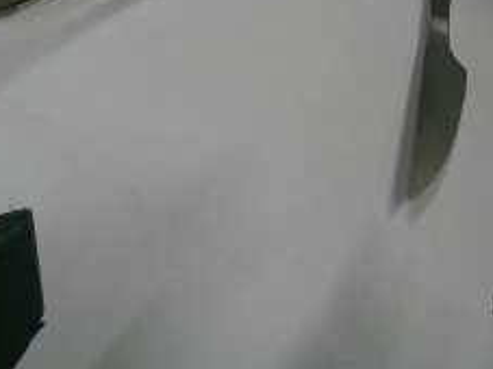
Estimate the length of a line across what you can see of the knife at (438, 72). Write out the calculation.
Physical span: about 1.9 cm
Opposite edges: (422, 71), (465, 76)
Span in pixels = sqrt((465 - 422)^2 + (76 - 71)^2) = 43 px
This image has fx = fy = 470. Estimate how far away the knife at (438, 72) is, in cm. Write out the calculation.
Distance from the camera = focal length * physical span / span in pixels = 470 * 1.9 / 43 = 20.8 cm
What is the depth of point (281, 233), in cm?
15.1
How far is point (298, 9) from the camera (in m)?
0.234
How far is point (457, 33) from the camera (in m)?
0.244
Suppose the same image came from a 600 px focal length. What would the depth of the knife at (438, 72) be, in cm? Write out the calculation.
Distance from the camera = focal length * physical span / span in pixels = 600 * 1.9 / 43 = 26.5 cm
